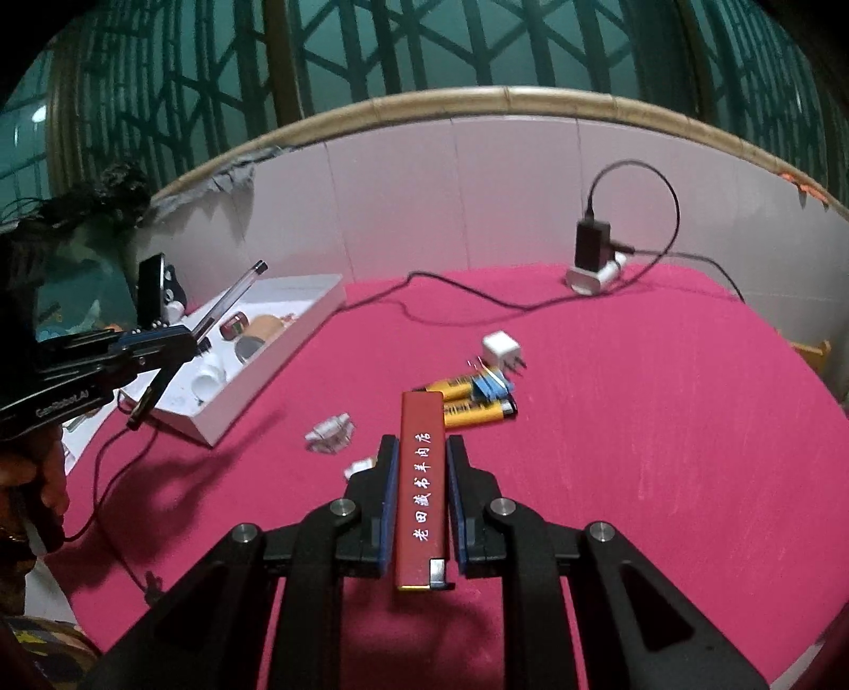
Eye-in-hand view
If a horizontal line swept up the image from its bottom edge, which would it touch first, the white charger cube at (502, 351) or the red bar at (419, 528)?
the red bar
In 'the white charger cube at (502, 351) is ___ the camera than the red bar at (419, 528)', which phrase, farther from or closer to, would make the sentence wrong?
closer to
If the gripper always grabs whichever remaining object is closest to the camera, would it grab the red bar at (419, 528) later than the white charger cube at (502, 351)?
no
